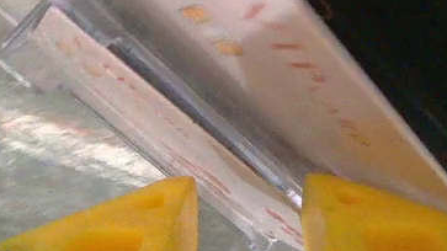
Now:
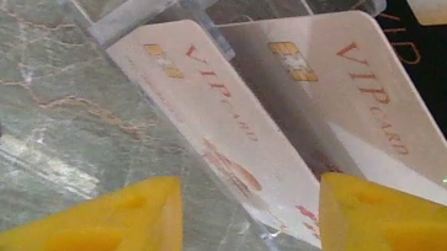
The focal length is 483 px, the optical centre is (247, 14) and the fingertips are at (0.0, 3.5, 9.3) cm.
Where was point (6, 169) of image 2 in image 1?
out of view
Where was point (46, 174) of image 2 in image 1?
[26, 196]
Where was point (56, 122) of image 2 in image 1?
[23, 140]
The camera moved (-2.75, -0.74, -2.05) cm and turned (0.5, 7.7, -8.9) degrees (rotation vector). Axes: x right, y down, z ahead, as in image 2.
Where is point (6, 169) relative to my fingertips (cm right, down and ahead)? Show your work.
In image 1: out of view, so can't triangulate
Estimated depth ≈ 14.5 cm
Right of the camera = (x - centre x) × depth / focal length = (6 - 247) × 14.5 / 483 = -7.2 cm
Down from the camera = (y - centre y) × depth / focal length = (169 - 14) × 14.5 / 483 = 4.7 cm
From the fingertips = (right, down, depth) - fingertips = (-7.2, 4.7, 14.5) - (0.0, 3.5, 9.3) = (-7.2, 1.2, 5.2) cm
Would closing now pinch that exact spot? no
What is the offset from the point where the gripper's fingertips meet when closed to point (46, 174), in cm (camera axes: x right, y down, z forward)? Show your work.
In image 1: (26, 196)
Lens distortion: small
Without the rotation = (26, 196) rotated by (-0.5, -7.7, 8.9) degrees = (-88, 171)
Parallax in x = -88 - 46 = -134 px
Pixels from centre = -88 - 247 = -335 px
Depth = (focal length × move right - pixels from centre × move ahead) / parallax = (483 × (-2.75) - (-335) × (-2.05)) / (-134) = (-1328.25 - 686.75) / (-134) = -2015 / (-134) = 15.0 cm
Right of the camera = (x - centre x) × depth / focal length = (46 - 247) × 15.0 / 483 = -6.2 cm
Down from the camera = (y - centre y) × depth / focal length = (174 - 14) × 15.0 / 483 = 5.0 cm
From the fingertips = (right, down, depth) - fingertips = (-6.2, 5.0, 15.0) - (0.0, 3.5, 9.3) = (-6.2, 1.5, 5.7) cm
Would closing now pinch that exact spot? no
